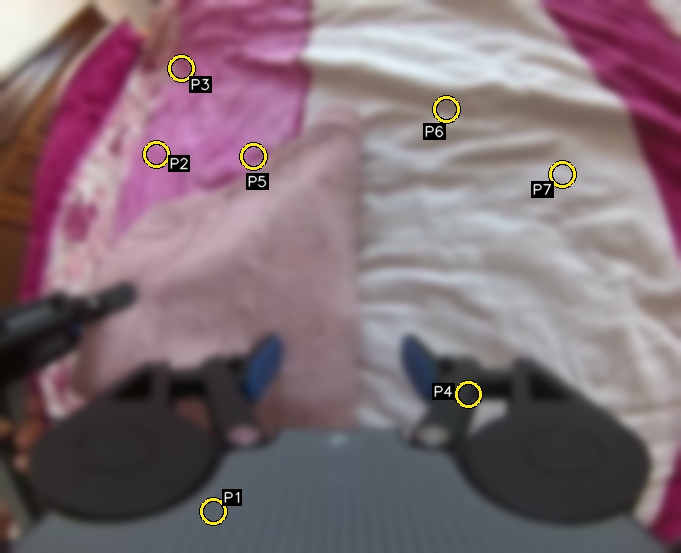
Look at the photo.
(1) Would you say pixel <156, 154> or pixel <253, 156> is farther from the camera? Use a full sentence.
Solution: Between pixel <156, 154> and pixel <253, 156>, the one lying at greater depth is pixel <156, 154>.
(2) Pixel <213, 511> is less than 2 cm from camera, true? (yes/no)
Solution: No
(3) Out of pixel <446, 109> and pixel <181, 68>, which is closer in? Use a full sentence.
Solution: In this photo, of pixel <446, 109> and pixel <181, 68>, the one closer to the camera is pixel <446, 109>.
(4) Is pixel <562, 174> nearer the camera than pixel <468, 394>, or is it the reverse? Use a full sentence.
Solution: For pixel <562, 174> versus pixel <468, 394>, closer to the camera is pixel <468, 394>.
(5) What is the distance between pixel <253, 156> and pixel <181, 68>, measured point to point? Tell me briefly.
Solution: The Euclidean distance from pixel <253, 156> to pixel <181, 68> measures 51.7 cm.
